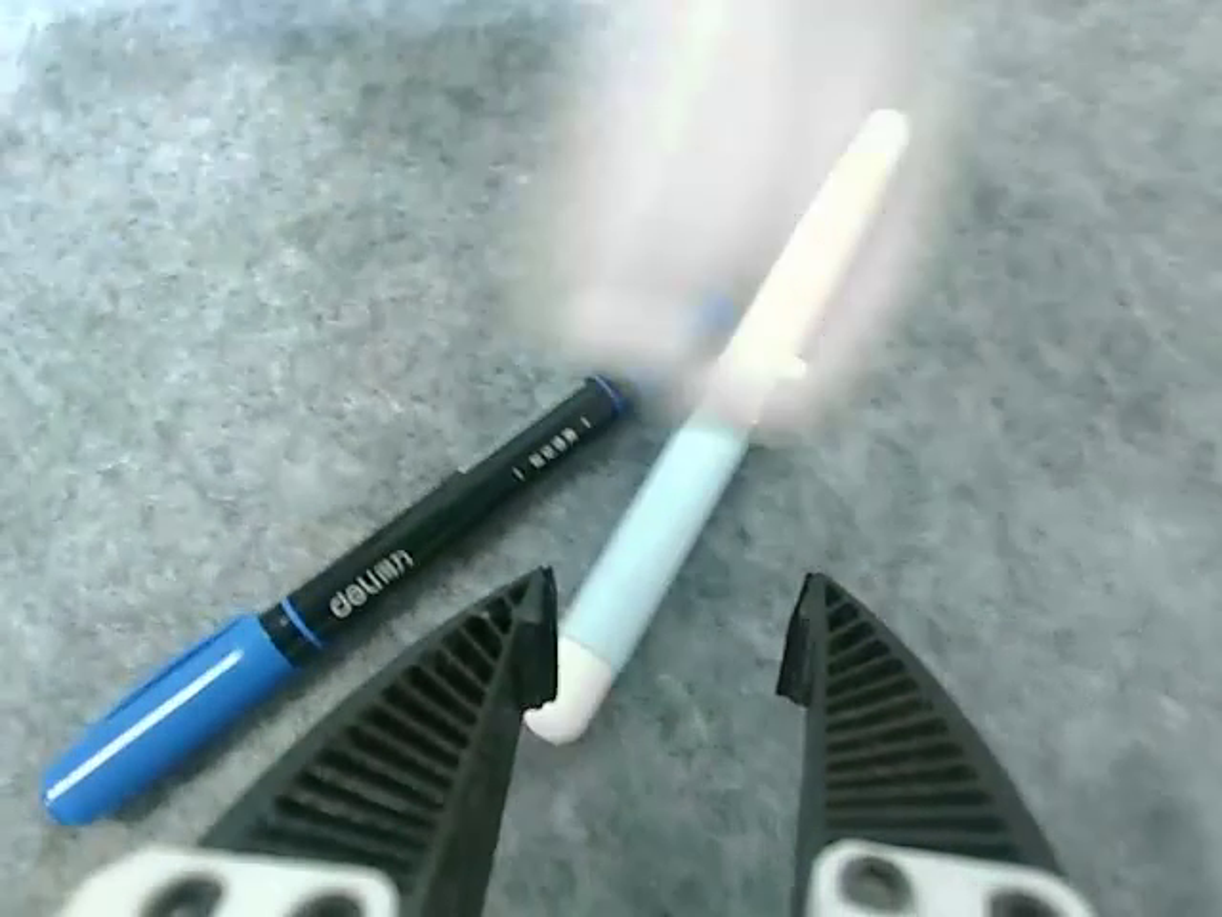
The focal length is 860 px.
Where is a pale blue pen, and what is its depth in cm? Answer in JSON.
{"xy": [640, 535], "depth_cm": 15.1}
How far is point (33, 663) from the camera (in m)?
0.14
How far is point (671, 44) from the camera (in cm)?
19.6
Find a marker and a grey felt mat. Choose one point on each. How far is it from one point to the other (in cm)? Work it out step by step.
Marker: at (411, 543), depth ≈ 14.9 cm
Grey felt mat: at (230, 230), depth ≈ 17.5 cm
Offset in the image plane ≈ 7.5 cm
Depth offset = 17.5 - 14.9 = 2.6 cm
Total distance = √(offset in the image plane² + depth offset²) = √(7.5² + 2.6²) = 7.9 cm
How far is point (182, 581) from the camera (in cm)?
15.0
